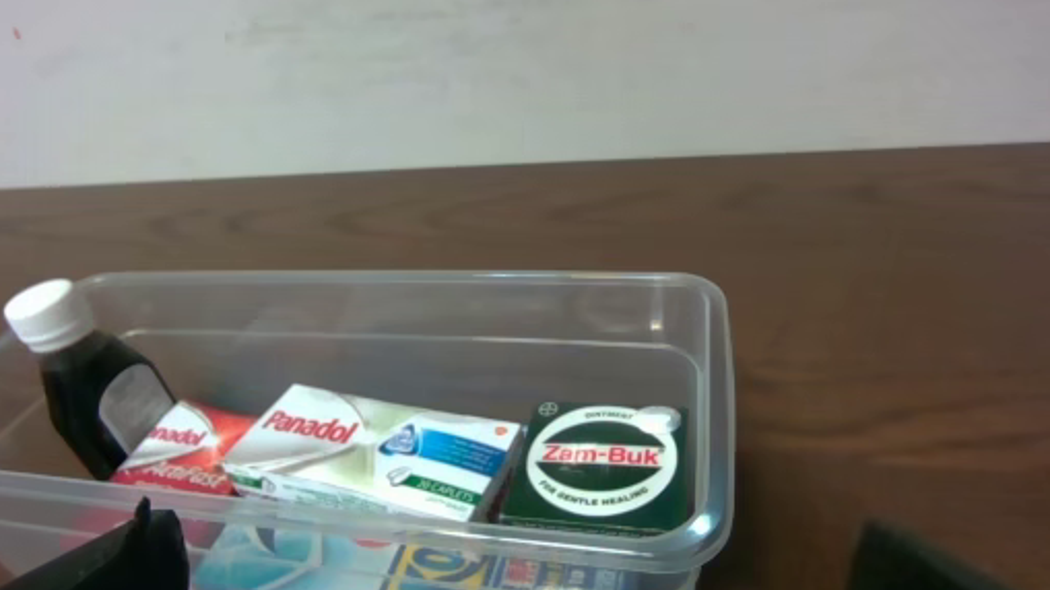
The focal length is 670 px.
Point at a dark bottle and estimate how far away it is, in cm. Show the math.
Location: (106, 390)
Edge pixels: (22, 293), (139, 442)
Apparent size = √((139 - 22)² + (442 - 293)²) = 189 px
Physical size ≈ 8.5 cm
Distance = focal length · physical size / apparent size = 670 · 8.5 / 189 = 30.1 cm
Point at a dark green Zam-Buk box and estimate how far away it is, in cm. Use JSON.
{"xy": [601, 481], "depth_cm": 24.0}
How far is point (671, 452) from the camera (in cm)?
24.6
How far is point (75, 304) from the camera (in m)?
0.299
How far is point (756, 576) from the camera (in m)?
0.262
